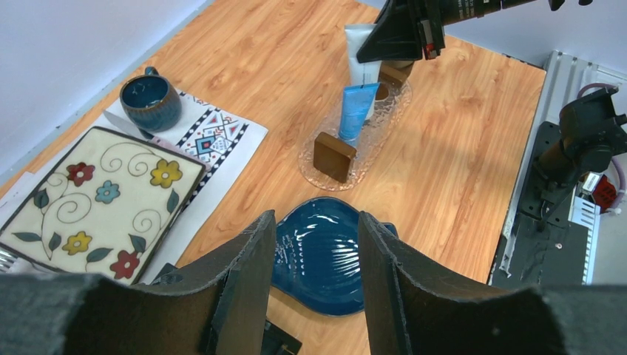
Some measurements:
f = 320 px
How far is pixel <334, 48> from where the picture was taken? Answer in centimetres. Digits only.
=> 65.1
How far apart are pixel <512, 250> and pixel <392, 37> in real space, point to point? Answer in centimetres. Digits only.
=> 34.9
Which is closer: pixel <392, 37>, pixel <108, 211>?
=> pixel <392, 37>
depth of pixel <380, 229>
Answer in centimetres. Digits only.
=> 11.7
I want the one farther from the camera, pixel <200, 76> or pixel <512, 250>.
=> pixel <200, 76>
